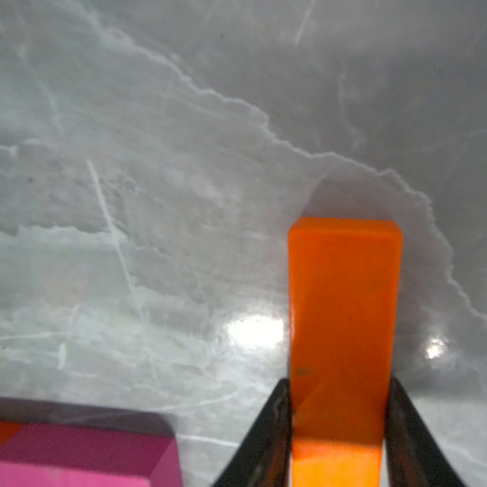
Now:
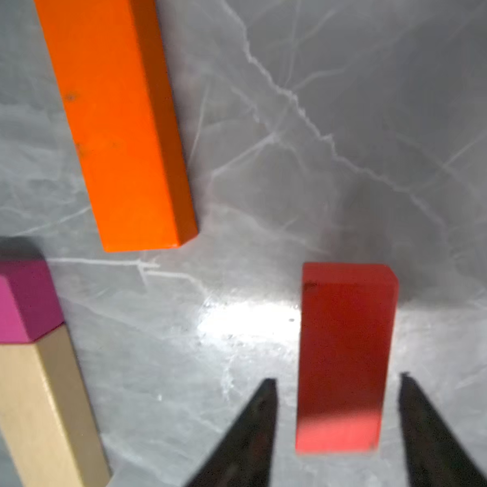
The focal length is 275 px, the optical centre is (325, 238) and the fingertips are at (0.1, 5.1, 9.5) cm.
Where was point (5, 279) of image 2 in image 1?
[147, 481]
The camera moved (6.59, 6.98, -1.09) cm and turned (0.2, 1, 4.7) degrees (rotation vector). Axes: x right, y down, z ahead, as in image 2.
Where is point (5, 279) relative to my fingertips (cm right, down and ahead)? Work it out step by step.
Match in image 1: (147, 481)
Lens distortion: small
Without the rotation = (147, 481) rotated by (-0.2, -1, -4.7) degrees = (160, 500)
Parallax in y = 500 − 279 = 221 px
Pixels from centre = 500 − 238 = 262 px
Depth = (focal length × move down − pixels from centre × move ahead) ÷ parallax = (275 × 6.98 − 262 × (-1.09)) ÷ 221 = (1919.5 − (-285.58)) ÷ 221 = 2205.08 ÷ 221 = 10.0 cm
Right of the camera = (x − centre x) × depth ÷ focal length = (5 − 325) × 10.0 ÷ 275 = -11.6 cm
Down from the camera = (y − centre y) × depth ÷ focal length = (279 − 238) × 10.0 ÷ 275 = 1.5 cm
Offset = (right, down, depth) − fingertips = (-11.6, 1.5, 10.0) − (0.1, 5.1, 9.5) = (-11.7, -3.6, 0.5) cm
Would the fingertips close on that exact spot? no
